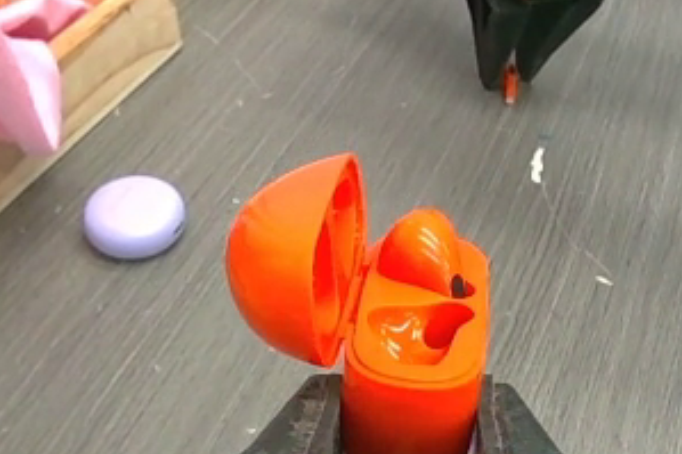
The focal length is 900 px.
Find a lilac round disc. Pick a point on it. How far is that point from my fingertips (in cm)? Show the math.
Where the fingertips would meet: pixel (400, 397), depth: about 14.9 cm
Lilac round disc: pixel (131, 213), depth: about 43.2 cm
Forward = object depth - fingertip depth = 43.2 - 14.9 = 28.3 cm
Right of the fingertips: about -13.4 cm
Down from the fingertips: about -5.7 cm
Straight-line distance = sqrt(forward^2 + right^2 + down^2) = sqrt(28.3^2 + (-13.4)^2 + (-5.7)^2) = 31.8 cm
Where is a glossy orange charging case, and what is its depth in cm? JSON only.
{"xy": [404, 302], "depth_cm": 13.8}
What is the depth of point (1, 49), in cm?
34.7
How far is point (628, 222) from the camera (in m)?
0.469
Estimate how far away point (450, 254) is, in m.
0.145
